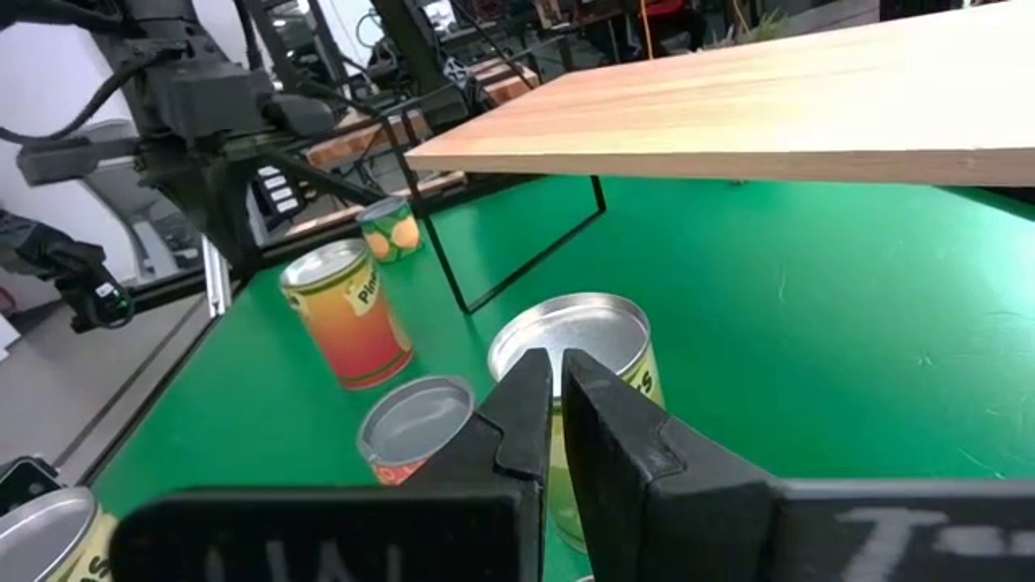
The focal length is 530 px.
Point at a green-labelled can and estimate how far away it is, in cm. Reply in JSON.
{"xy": [385, 219], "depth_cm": 60.4}
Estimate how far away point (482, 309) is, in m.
0.460
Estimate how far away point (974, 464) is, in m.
0.215
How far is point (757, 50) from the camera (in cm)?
32.1
